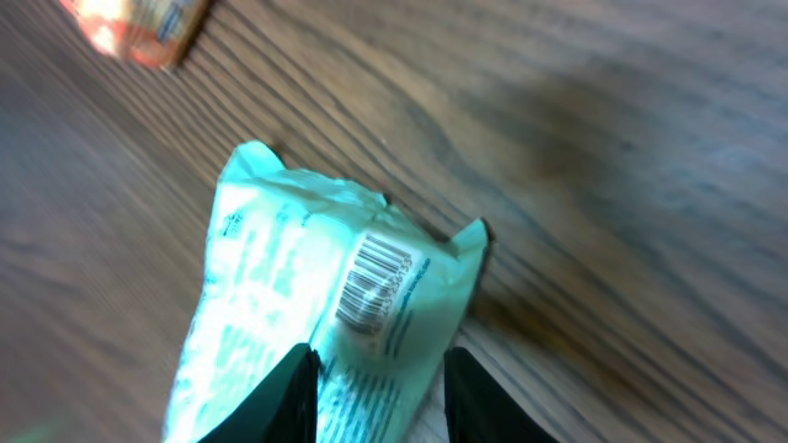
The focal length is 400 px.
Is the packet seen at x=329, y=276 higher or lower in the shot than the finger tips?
higher

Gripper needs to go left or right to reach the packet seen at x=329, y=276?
left

